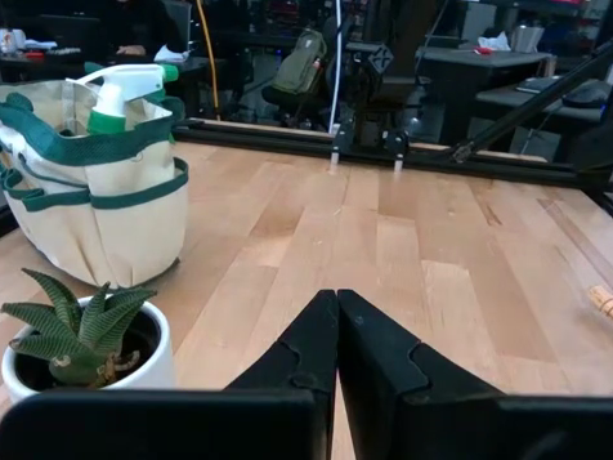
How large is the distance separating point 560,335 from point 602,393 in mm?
62

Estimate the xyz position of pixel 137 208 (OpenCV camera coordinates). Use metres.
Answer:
(-0.121, -0.016, 0.293)

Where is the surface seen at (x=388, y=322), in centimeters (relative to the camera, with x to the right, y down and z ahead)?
(1.7, 1.9, 8.5)

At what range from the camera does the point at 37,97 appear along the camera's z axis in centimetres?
34.4

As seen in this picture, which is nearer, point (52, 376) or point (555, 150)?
point (52, 376)

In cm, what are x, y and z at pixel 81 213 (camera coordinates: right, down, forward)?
(-15.5, -1.2, 28.2)

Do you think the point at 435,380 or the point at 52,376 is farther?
the point at 52,376

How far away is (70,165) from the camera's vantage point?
0.260 m

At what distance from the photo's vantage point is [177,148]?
73.2 cm

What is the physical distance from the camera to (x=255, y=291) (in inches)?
14.95

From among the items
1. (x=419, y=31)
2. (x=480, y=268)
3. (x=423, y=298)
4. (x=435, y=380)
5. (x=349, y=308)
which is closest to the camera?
(x=435, y=380)

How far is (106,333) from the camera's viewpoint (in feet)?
0.665

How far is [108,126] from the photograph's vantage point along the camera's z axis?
0.286 metres

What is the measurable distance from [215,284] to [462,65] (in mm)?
1040

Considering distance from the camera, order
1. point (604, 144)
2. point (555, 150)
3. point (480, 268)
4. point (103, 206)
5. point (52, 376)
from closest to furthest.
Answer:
1. point (52, 376)
2. point (103, 206)
3. point (604, 144)
4. point (480, 268)
5. point (555, 150)

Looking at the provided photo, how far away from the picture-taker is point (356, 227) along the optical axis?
0.513m

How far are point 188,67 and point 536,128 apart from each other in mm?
1797

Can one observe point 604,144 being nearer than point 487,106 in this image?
Yes

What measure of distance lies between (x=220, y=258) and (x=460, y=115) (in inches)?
39.17

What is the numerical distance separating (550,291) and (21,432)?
1.557 ft

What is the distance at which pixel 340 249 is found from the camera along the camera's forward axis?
0.464 meters

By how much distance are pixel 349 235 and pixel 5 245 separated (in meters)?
0.365

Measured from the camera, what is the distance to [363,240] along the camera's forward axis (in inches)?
19.18
